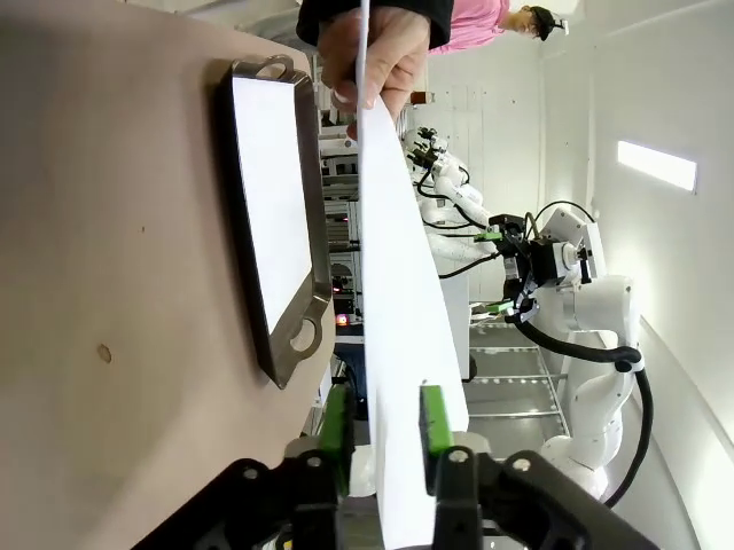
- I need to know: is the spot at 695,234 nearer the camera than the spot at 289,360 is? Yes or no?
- No.
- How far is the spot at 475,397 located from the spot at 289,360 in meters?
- 4.31 metres.
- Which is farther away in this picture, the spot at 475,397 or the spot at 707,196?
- The spot at 475,397.
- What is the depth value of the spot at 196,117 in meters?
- 0.34 metres.
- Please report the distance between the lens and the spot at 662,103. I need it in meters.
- 2.11 metres.
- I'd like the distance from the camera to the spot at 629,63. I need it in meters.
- 2.40 metres.
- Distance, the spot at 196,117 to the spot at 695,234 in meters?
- 2.72 metres.
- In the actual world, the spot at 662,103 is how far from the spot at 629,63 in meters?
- 0.54 metres.
